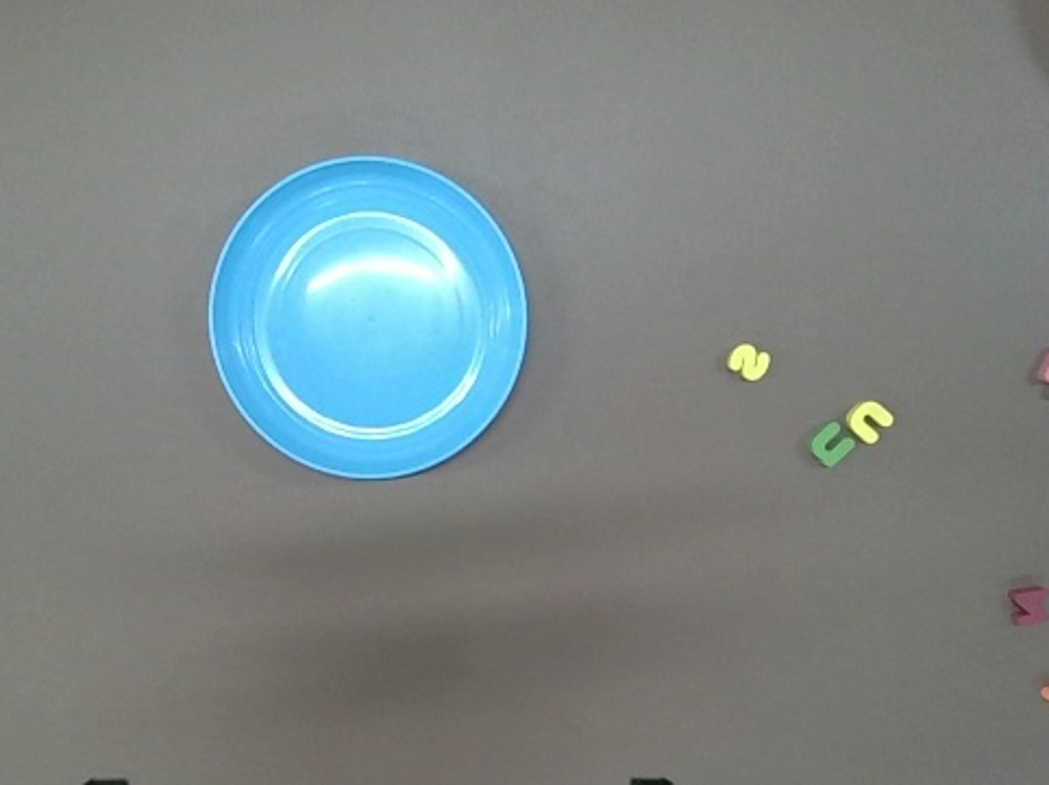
Operator: i wonder if the blue plate is wider than 9 centimetres
(Y/N)
Robot: Y
Operator: From where this photo was taken, how far away is the blue plate? Give it in centimeters.
Robot: The camera is 54 centimetres from the blue plate.
